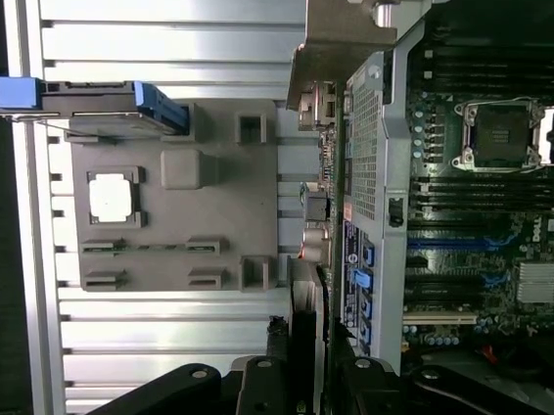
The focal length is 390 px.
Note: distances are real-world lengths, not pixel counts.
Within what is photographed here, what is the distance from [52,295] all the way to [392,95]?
0.414m

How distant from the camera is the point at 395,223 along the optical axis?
0.257 m

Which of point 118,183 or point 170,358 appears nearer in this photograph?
point 118,183

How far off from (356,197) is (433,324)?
0.605 ft

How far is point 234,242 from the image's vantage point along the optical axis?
1.400 feet

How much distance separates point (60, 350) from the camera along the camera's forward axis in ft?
1.454

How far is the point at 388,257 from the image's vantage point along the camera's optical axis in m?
0.262

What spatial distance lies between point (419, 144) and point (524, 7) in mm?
147

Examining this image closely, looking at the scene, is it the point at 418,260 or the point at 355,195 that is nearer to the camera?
the point at 355,195

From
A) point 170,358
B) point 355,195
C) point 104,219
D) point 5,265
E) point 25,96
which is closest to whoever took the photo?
point 25,96

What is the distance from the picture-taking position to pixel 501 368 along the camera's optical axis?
1.205ft

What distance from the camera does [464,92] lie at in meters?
0.397

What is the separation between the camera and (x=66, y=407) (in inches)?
17.75

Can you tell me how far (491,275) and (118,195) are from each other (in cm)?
41.2

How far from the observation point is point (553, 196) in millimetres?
405

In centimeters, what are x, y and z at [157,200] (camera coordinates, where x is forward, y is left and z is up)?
(42.1, 12.9, 0.8)

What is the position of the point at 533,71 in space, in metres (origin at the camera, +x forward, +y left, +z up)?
(0.393, -0.268, 0.142)
